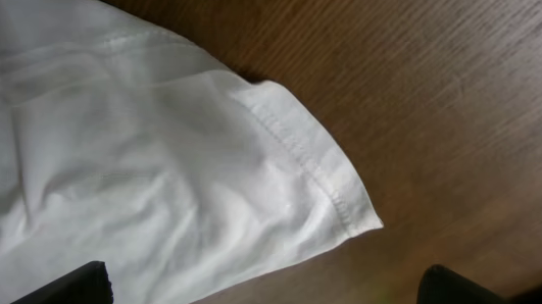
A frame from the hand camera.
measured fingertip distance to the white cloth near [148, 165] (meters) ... 0.097
